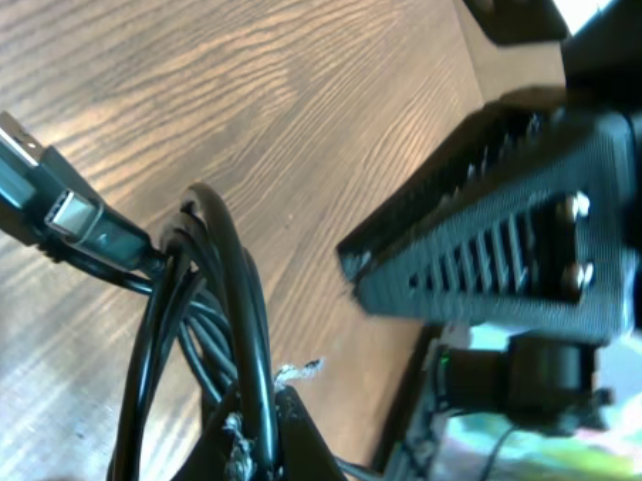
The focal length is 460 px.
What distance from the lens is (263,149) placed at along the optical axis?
0.35m

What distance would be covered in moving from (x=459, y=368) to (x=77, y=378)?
0.36 m

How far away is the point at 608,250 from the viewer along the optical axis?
13.5 cm

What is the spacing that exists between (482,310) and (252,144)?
0.24 m

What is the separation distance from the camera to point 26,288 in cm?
19.8

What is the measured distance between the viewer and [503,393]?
0.42 metres

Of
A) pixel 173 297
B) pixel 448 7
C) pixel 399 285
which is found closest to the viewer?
pixel 173 297

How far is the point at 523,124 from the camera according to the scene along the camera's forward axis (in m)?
0.16

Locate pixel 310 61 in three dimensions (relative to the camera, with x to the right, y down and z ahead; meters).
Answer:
(-0.010, -0.161, 0.416)

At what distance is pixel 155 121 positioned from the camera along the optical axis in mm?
269

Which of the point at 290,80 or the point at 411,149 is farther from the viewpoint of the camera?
the point at 411,149

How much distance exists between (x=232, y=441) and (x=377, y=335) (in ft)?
1.32

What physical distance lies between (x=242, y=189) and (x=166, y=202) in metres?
0.07

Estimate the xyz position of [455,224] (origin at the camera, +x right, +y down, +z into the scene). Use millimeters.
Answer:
(38, -4, 136)

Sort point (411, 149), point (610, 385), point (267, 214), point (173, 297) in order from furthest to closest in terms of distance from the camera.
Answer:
point (411, 149), point (610, 385), point (267, 214), point (173, 297)

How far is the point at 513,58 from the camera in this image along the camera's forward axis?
81.5 centimetres

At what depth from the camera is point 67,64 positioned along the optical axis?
0.743 ft

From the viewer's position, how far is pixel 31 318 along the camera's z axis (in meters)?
0.20

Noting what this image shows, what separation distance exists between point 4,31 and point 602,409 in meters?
0.47

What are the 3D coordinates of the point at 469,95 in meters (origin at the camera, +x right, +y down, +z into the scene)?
(0.244, -0.241, 0.797)

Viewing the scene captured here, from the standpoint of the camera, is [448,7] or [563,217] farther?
[448,7]

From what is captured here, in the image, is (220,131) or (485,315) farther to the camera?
(220,131)

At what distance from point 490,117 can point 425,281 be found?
65mm
